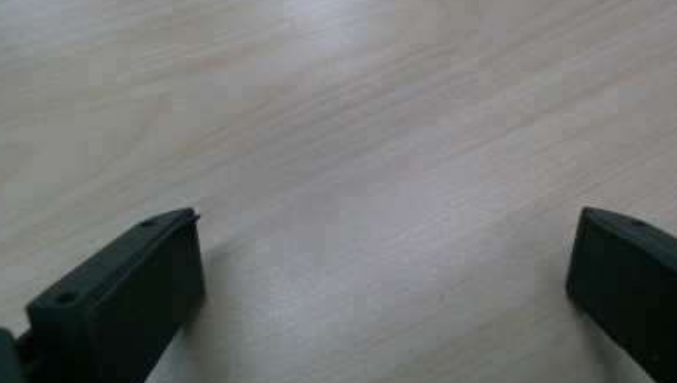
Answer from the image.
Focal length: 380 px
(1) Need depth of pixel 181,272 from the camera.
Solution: approximately 8.0 cm
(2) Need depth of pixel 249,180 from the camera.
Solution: approximately 11.6 cm
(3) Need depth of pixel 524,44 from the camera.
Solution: approximately 14.0 cm
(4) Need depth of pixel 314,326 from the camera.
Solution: approximately 9.6 cm
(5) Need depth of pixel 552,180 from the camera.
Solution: approximately 11.4 cm
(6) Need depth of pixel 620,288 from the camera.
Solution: approximately 6.6 cm
